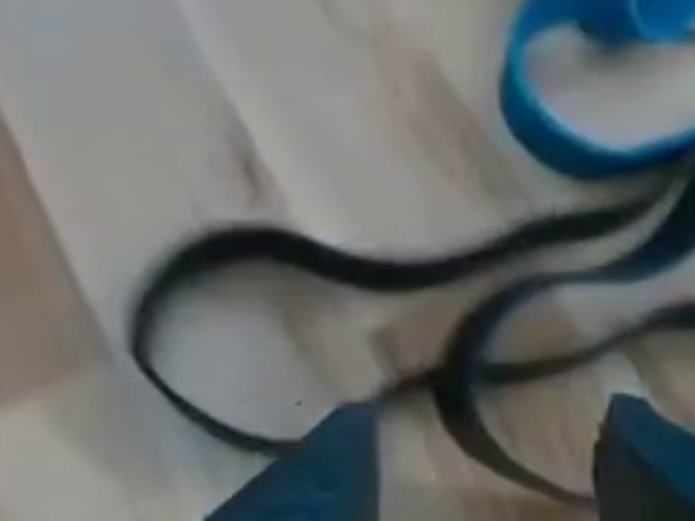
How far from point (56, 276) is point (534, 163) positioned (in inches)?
3.93

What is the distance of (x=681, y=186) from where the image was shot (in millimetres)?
175

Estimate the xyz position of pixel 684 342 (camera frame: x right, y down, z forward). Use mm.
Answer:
(68, 17, 183)

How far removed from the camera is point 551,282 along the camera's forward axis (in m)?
0.18

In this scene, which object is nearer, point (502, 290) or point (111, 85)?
point (502, 290)

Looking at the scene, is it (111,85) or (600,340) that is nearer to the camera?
(600,340)

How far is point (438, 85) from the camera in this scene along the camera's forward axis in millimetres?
204

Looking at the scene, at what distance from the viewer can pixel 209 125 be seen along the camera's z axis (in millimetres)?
200

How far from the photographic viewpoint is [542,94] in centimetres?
20.3

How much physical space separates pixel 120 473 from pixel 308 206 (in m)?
0.06

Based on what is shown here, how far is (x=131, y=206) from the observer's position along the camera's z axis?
0.19 metres

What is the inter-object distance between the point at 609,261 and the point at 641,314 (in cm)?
1.2

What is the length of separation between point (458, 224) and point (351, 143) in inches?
1.13

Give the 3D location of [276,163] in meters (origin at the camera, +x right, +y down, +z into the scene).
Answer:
(-0.014, -0.020, 0.197)

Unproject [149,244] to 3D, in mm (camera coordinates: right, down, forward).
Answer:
(-39, -3, 191)

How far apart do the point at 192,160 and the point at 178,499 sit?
0.226 ft

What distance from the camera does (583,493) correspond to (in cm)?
17.2

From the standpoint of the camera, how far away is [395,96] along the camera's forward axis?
0.667ft

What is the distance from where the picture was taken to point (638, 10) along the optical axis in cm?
19.9

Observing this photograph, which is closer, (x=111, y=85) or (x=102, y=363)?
(x=102, y=363)

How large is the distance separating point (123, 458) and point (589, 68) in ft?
0.42
